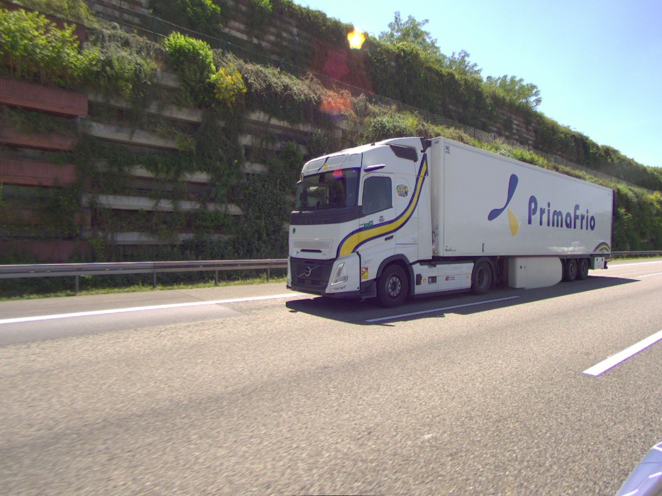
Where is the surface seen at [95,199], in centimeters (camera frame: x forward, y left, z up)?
(1417, 807, 160)

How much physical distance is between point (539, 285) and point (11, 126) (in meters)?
17.9

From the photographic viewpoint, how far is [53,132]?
13.7 meters

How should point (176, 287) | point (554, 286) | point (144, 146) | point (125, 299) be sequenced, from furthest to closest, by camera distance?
1. point (144, 146)
2. point (554, 286)
3. point (176, 287)
4. point (125, 299)

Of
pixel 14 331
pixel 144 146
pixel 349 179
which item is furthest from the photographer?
pixel 144 146

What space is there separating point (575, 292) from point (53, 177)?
16.7 m

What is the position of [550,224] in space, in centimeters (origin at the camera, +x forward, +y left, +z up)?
(1438, -777, 81)

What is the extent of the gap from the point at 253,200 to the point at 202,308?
32.1 ft

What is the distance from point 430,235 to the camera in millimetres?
10142

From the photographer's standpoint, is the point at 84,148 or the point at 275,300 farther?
the point at 84,148

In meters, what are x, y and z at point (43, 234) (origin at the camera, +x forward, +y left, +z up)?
(13.27, 9.21, 0.41)

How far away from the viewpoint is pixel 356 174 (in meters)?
9.50

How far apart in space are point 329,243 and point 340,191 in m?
2.34

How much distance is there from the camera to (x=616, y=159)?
6838cm

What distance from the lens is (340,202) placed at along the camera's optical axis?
37.1 ft

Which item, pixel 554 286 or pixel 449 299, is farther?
pixel 554 286

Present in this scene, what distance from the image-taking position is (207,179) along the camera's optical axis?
1700cm

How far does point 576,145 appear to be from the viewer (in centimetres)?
5770

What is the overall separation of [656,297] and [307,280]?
9317 mm

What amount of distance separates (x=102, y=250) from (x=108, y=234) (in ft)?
1.89

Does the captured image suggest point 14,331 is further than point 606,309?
No

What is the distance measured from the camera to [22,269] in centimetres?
1029

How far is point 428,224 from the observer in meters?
10.1
